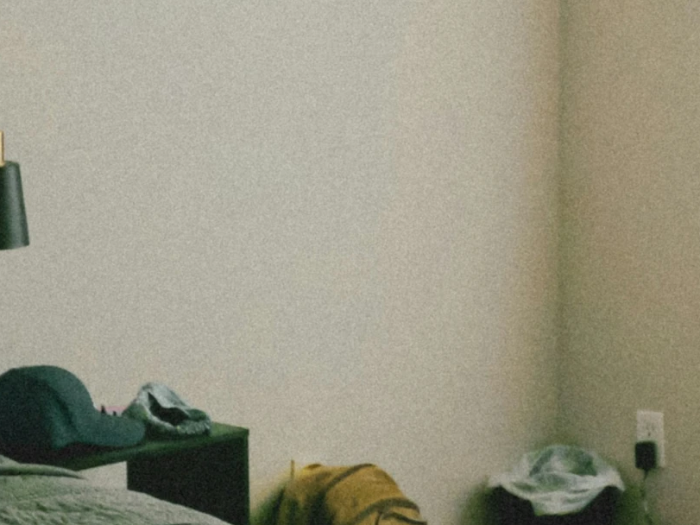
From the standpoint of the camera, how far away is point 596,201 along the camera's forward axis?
4.07m

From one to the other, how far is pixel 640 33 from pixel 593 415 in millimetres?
922

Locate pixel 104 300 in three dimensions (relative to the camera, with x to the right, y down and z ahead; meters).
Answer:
(-0.44, 0.07, 3.28)

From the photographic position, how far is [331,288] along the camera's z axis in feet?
12.1

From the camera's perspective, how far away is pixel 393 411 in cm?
383

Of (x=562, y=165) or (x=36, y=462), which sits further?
(x=562, y=165)

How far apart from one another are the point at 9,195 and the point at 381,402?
4.01ft

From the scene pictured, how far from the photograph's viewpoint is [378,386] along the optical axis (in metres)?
3.80

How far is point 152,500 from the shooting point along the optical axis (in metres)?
2.39

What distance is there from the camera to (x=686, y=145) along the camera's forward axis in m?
3.87

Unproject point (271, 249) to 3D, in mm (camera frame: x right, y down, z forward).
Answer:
(-153, -25, 3552)

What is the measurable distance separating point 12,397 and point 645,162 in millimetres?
1672

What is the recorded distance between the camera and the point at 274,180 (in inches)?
139

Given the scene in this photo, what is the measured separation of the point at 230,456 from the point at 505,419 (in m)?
1.08

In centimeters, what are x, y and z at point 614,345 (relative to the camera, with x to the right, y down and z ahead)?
(62, 20, 407)

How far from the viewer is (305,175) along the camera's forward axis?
3597 mm

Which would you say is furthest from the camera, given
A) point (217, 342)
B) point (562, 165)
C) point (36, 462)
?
point (562, 165)

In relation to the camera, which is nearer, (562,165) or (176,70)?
(176,70)

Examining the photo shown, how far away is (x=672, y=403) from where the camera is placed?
397 centimetres

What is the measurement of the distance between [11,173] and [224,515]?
747 millimetres

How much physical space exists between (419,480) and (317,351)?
45 cm

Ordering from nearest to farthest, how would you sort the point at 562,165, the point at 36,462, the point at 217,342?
the point at 36,462
the point at 217,342
the point at 562,165

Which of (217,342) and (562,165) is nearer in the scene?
(217,342)
